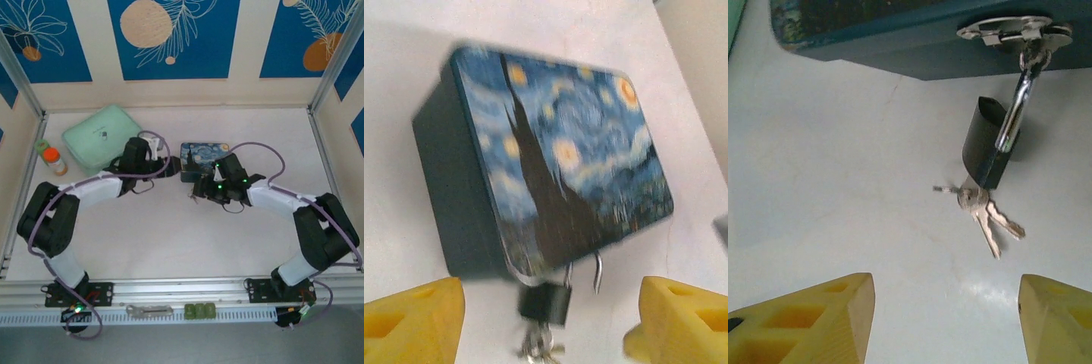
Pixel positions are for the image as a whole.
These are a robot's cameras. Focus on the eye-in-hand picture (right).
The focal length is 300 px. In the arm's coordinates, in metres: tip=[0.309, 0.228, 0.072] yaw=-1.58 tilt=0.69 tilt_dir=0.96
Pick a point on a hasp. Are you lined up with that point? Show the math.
Hasp: pixel (1016, 32)
Where the gripper would land if lowered vertically: (1017, 242)
Error right in the picture ≈ 0.022 m
Error up in the picture ≈ 0.071 m
Picture right, in the arm's axes = (cos(yaw), sin(yaw)) = (cos(-1.58), sin(-1.58)) = (-0.009, -1.000)
Picture up, in the arm's axes = (-sin(yaw), cos(yaw)) = (1.000, -0.009)
Move = error right × picture right + error up × picture up = 0.022 × (-0.009, -1.000) + 0.071 × (1.000, -0.009) = (0.071, -0.023) m
Goal = tip + move = (0.309, 0.228) + (0.071, -0.023) = (0.380, 0.205) m
Distance to move = √(0.071² + (-0.023)²) = 0.075 m
Lined up (within 0.02 m)? 0.075 ≥ 0.02, so no
